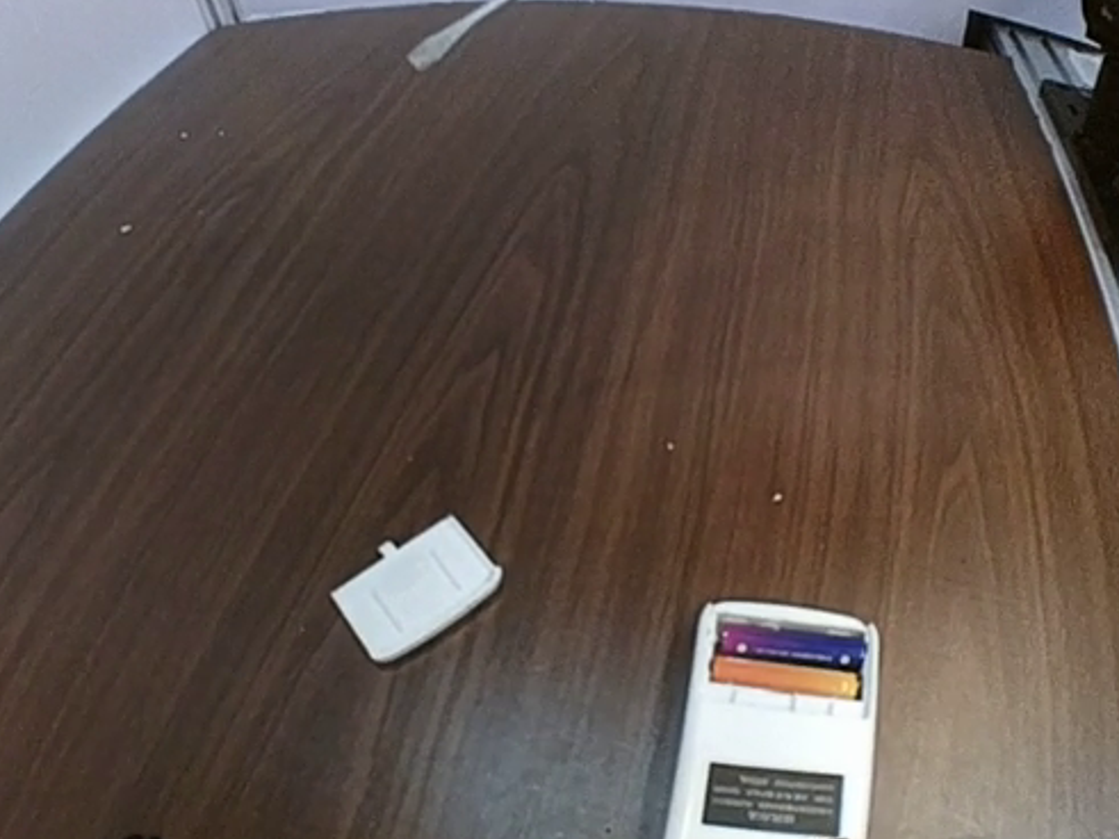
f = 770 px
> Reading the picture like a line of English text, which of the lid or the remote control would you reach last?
the remote control
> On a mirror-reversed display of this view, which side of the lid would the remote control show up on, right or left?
left
